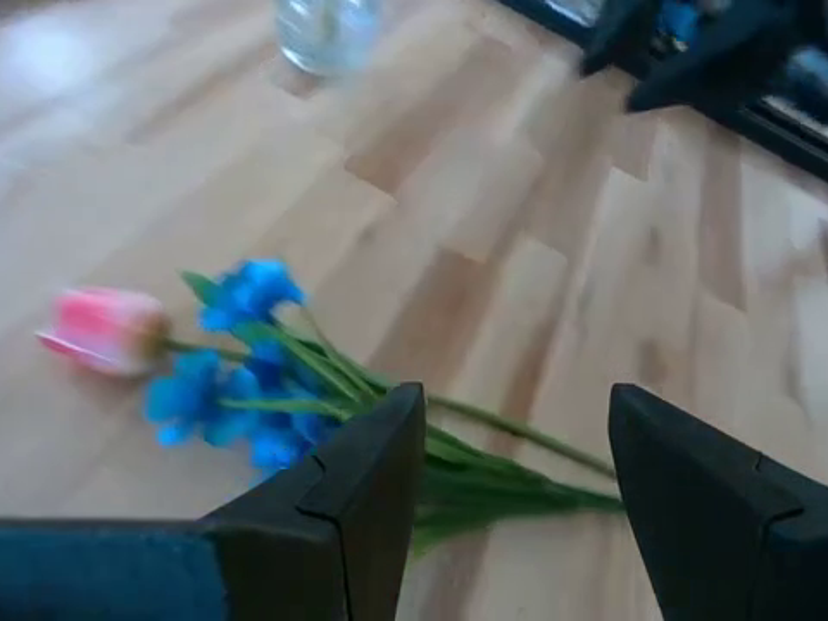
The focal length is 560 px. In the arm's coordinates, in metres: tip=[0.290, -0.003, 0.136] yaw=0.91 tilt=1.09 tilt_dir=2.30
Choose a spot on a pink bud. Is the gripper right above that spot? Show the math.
Pink bud: pixel (111, 328)
Where the gripper would land: (371, 603)
Gap right in the image ~ -0.120 m
Gap up in the image ~ 0.083 m
Image right, in the arm's axes = (cos(yaw), sin(yaw)) = (cos(0.91), sin(0.91)) = (0.614, 0.790)
Image up, in the arm's axes = (-sin(yaw), cos(yaw)) = (-0.790, 0.614)
Move = gap right * image right + gap up * image up = -0.120 * (0.614, 0.790) + 0.083 * (-0.790, 0.614) = (-0.139, -0.044) m
New position = tip + move = (0.290, -0.003) + (-0.139, -0.044) = (0.151, -0.047) m
Length of the move = sqrt((-0.139)**2 + (-0.044)**2) = 0.146 m
Lined up (within 0.02 m)? 0.146 >= 0.02, so no
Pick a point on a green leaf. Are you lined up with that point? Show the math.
Green leaf: pixel (202, 285)
Where the gripper would land: (371, 603)
Gap right in the image ~ -0.092 m
Gap up in the image ~ 0.104 m
Image right, in the arm's axes = (cos(yaw), sin(yaw)) = (cos(0.91), sin(0.91)) = (0.614, 0.790)
Image up, in the arm's axes = (-sin(yaw), cos(yaw)) = (-0.790, 0.614)
Move = gap right * image right + gap up * image up = -0.092 * (0.614, 0.790) + 0.104 * (-0.790, 0.614) = (-0.139, -0.009) m
New position = tip + move = (0.290, -0.003) + (-0.139, -0.009) = (0.151, -0.012) m
Length of the move = sqrt((-0.139)**2 + (-0.009)**2) = 0.139 m
Lined up (within 0.02 m)? 0.139 >= 0.02, so no
